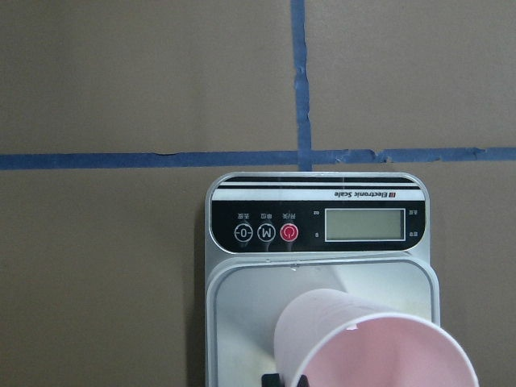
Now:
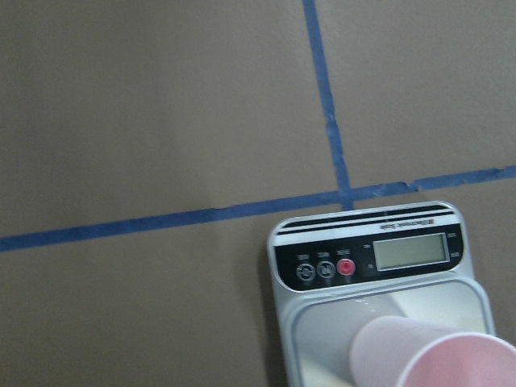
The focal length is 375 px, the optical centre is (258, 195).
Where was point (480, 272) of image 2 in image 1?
[440, 257]
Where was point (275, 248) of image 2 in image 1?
[213, 203]
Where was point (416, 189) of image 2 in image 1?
[384, 160]
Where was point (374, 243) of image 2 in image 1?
[325, 210]
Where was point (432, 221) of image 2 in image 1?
[394, 194]
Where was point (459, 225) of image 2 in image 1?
[423, 202]
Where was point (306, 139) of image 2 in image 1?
[269, 88]
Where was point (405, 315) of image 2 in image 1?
[345, 291]
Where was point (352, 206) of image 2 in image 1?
[310, 169]
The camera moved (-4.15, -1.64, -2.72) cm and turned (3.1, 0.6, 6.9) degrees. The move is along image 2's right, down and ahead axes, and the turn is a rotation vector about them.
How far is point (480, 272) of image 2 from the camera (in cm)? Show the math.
Same point in image 1: (440, 257)
Lens distortion: small
Without the rotation = (440, 257) rotated by (-3.1, -0.6, -6.9) degrees = (444, 255)
Disparity in x = 444 − 480 = -36 px
Pixels from centre = 444 − 258 = 186 px
Depth = (focal length × move right − pixels from centre × move ahead) ÷ disparity = (375 × (-4.15) − 186 × (-2.72)) ÷ (-36) = (-1556.25 − (-505.92)) ÷ (-36) = -1050.33 ÷ (-36) = 29.2 cm
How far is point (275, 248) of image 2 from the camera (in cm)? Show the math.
Same point in image 1: (213, 203)
Lens distortion: small
Without the rotation = (213, 203) rotated by (-3.1, -0.6, -6.9) degrees = (211, 229)
Disparity in x = 211 − 275 = -64 px
Pixels from centre = 211 − 258 = -47 px
Depth = (focal length × move right − pixels from centre × move ahead) ÷ disparity = (375 × (-4.15) − (-47) × (-2.72)) ÷ (-64) = (-1556.25 − 127.84) ÷ (-64) = -1684.09 ÷ (-64) = 26.3 cm
